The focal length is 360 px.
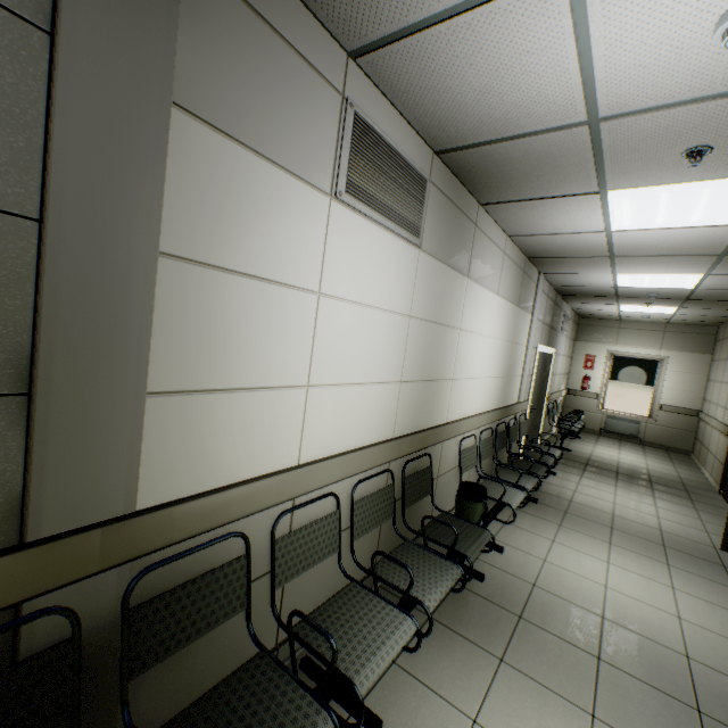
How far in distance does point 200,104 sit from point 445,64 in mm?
1225

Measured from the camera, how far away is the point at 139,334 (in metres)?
1.22

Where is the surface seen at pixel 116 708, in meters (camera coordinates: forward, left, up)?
(1.35, 0.92, -1.28)

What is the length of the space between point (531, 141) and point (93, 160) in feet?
7.89

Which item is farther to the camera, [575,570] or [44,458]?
[575,570]

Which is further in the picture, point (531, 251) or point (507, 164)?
point (531, 251)

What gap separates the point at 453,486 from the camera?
4090 mm

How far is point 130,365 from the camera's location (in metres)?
1.22

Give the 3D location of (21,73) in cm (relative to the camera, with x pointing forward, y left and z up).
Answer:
(94, 88, 75)

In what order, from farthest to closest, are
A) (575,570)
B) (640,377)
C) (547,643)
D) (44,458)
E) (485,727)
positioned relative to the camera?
(640,377) → (575,570) → (547,643) → (485,727) → (44,458)

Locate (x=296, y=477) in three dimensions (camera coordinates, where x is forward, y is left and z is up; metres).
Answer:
(1.93, 0.36, -0.60)

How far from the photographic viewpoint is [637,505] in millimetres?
5309

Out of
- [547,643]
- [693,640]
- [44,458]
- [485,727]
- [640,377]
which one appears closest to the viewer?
[44,458]

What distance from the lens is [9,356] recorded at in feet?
3.28

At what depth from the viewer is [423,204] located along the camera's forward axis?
2.61 m

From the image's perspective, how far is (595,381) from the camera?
1049cm

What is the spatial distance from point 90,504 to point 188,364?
0.55 metres

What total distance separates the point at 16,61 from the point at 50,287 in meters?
0.56

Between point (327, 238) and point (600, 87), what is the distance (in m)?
1.54

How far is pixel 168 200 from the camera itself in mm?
1267

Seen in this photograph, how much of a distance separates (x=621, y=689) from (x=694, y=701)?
17.1 inches

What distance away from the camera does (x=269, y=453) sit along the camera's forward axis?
181 cm

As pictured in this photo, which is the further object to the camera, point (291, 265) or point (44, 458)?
point (291, 265)
